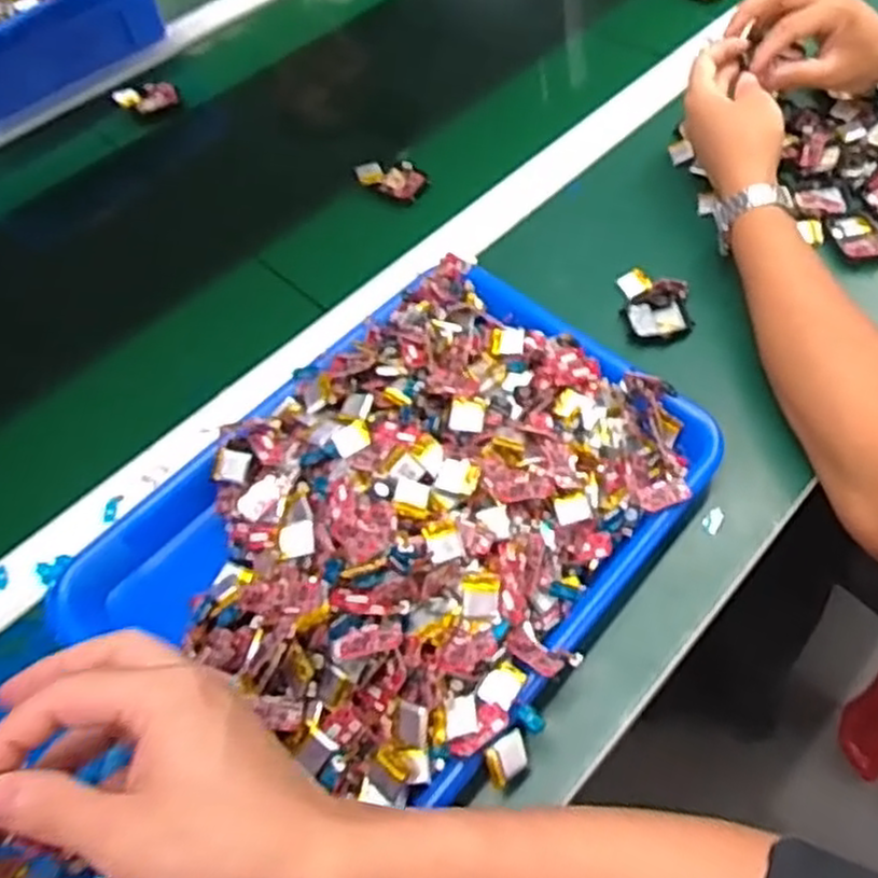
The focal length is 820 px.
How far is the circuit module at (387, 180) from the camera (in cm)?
69.1
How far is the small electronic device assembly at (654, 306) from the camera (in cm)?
59.6
